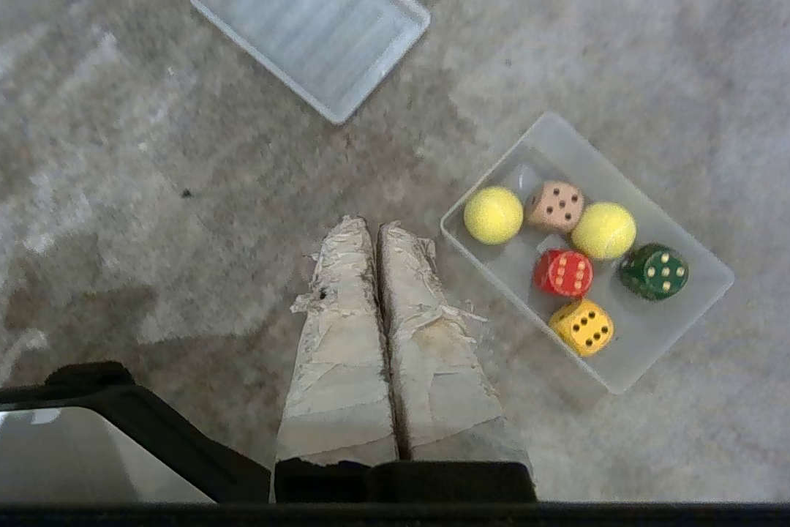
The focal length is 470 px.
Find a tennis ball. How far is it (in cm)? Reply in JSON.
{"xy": [494, 207], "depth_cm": 50.9}
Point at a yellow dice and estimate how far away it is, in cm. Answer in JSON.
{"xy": [582, 324], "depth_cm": 50.9}
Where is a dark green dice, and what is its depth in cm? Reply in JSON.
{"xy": [654, 268], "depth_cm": 50.4}
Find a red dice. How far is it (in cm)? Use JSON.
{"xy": [562, 275], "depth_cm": 51.5}
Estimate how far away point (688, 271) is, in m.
0.501
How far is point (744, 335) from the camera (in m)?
0.543
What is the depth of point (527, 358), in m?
0.563
